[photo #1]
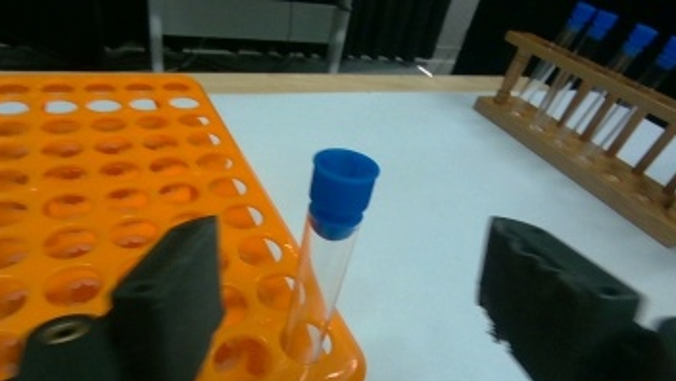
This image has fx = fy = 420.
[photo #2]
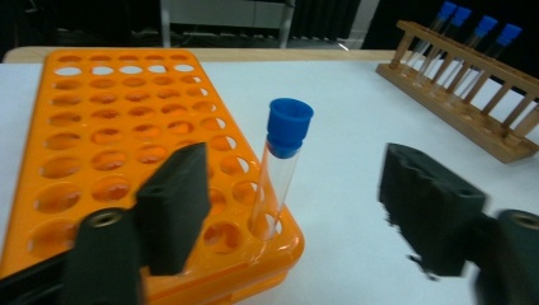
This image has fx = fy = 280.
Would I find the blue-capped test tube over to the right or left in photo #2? right
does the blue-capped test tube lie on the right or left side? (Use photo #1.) right
